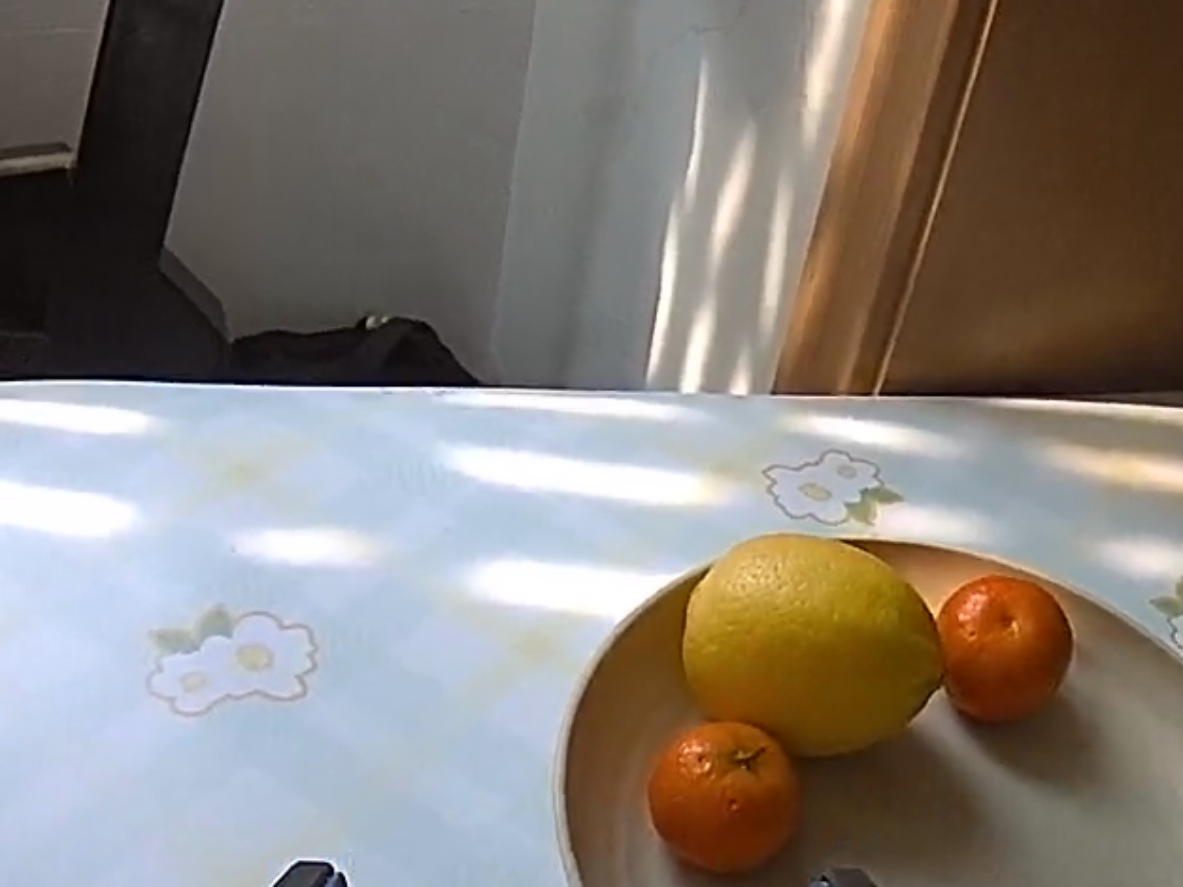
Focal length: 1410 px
To get to the lemon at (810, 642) in this view, which way must the plate at (1125, 831) slide, left or right?
=> left
The plate at (1125, 831) stays where it is. Does the lemon need to move up or down in the image to get there?
=> down
Please say whether the lemon is too wide for gripper fingers that open to 10 cm. Answer yes or no.
=> no
